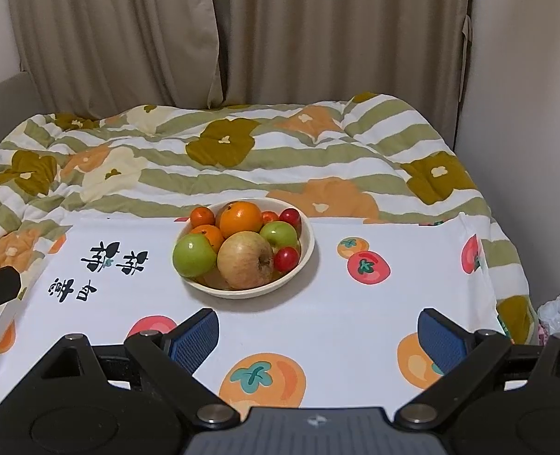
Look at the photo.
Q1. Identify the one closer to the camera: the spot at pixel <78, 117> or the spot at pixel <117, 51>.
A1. spot at pixel <117, 51>

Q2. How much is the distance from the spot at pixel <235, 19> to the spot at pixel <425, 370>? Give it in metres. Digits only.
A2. 1.313

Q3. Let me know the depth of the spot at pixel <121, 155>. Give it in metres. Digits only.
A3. 1.106

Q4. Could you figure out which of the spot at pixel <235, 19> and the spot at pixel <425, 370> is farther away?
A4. spot at pixel <235, 19>

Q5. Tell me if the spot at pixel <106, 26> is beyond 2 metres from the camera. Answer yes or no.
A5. No.

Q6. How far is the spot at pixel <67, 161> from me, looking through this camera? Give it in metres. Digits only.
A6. 1.141

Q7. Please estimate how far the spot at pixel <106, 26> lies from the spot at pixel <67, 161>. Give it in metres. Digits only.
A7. 0.625

